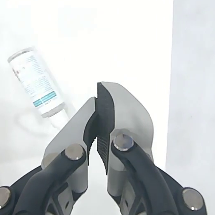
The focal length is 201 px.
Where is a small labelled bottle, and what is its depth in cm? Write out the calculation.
Pixel: (36, 87)
Endpoints: (19, 51), (56, 114)
Size in pixels = sqrt((56 - 19)**2 + (114 - 51)**2) = 73 px
Physical size ~ 11.1 cm
Distance = focal length * physical size / size in pixels = 201 * 11.1 / 73 = 30.6 cm
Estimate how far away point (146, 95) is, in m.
0.303
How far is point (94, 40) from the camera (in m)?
0.290
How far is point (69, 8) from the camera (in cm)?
28.2
